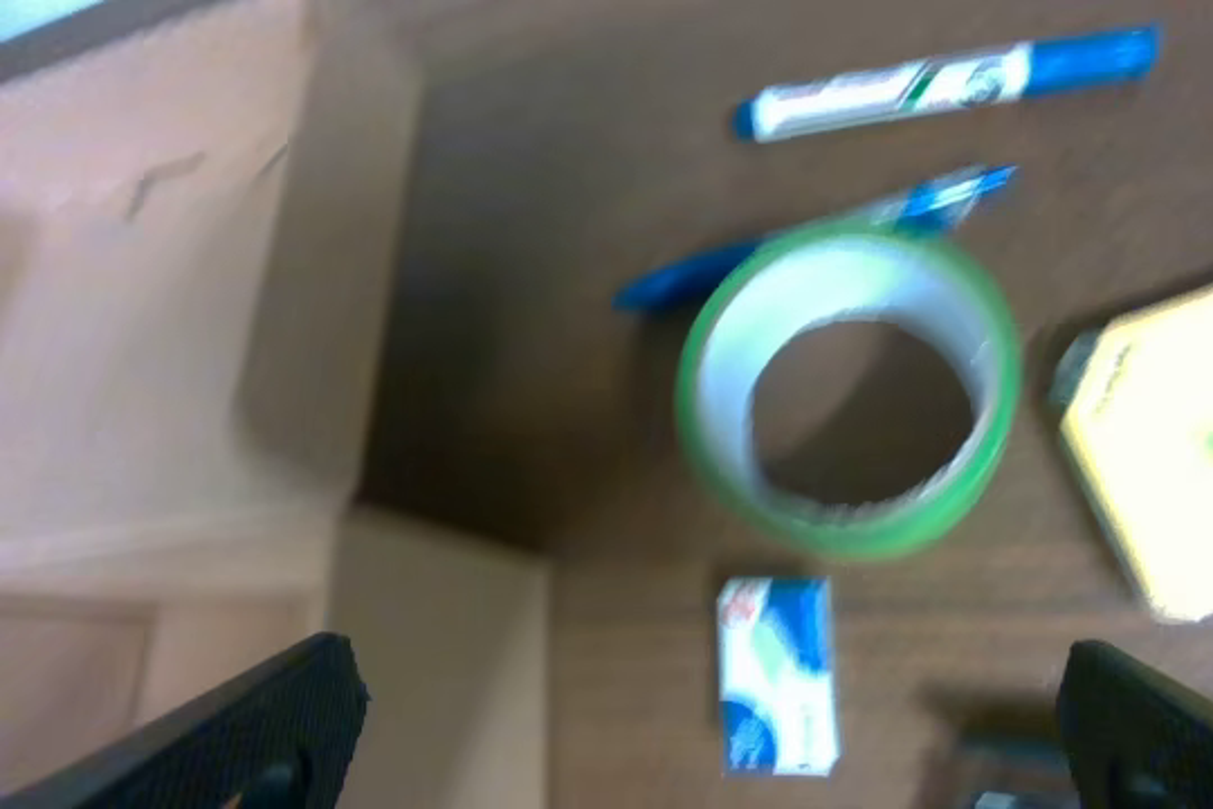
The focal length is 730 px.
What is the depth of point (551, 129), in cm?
31.6
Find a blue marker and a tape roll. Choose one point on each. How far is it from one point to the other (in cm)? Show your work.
Blue marker: pixel (1029, 68), depth ≈ 24.4 cm
Tape roll: pixel (845, 270), depth ≈ 22.0 cm
Difference in the image plane ≈ 9.9 cm
Depth difference = 24.4 − 22.0 = 2.4 cm
Distance = √(difference in the image plane² + depth difference²) = √(9.9² + 2.4²) = 10.2 cm
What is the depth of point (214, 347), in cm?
20.3
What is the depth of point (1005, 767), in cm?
20.1
